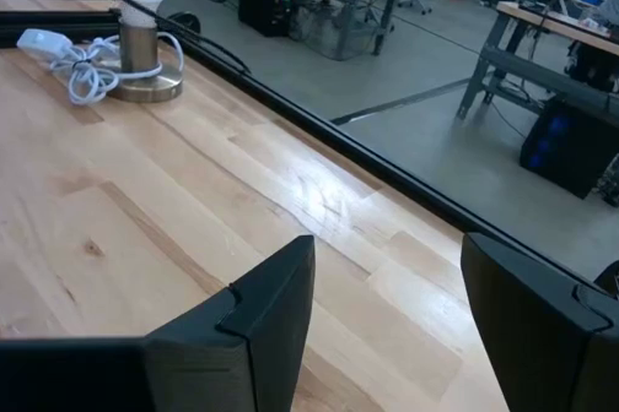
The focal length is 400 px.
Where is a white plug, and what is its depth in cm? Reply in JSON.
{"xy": [46, 44], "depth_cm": 44.6}
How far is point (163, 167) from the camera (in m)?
0.38
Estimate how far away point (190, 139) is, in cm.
43.3
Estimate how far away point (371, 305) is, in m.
0.31
